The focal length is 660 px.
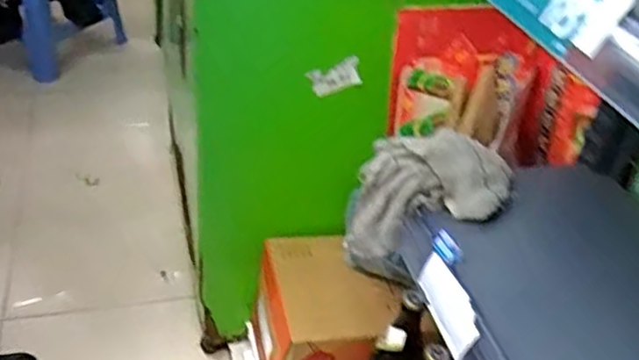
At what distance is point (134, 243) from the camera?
54.85 inches

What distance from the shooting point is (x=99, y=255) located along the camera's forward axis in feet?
4.544

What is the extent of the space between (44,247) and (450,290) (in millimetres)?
1057

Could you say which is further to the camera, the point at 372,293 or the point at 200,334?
the point at 200,334

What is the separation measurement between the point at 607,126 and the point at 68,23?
178.1 cm

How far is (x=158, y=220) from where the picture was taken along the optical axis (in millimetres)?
1442

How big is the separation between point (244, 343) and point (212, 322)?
0.223ft

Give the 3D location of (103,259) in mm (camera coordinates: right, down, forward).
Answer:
(-451, 166, 1374)

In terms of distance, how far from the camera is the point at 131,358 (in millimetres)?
1198

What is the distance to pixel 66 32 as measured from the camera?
2.142 m

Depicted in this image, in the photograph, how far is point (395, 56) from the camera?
0.880m

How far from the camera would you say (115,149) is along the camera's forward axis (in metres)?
1.642

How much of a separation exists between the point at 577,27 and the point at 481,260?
288 millimetres

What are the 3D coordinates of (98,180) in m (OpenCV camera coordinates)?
(-0.523, 0.001, 1.561)

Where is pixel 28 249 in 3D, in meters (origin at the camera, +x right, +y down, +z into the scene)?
(-0.603, 0.145, 1.367)

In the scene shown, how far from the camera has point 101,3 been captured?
82.80 inches

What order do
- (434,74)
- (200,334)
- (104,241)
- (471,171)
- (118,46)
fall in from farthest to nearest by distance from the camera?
(118,46), (104,241), (200,334), (434,74), (471,171)

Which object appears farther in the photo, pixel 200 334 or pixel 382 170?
pixel 200 334

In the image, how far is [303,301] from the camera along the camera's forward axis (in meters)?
0.940

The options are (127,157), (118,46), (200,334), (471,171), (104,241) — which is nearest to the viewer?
(471,171)

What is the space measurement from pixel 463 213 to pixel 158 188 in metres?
1.025

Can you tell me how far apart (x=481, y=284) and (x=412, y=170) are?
0.127 m

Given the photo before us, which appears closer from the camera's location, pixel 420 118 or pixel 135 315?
pixel 420 118
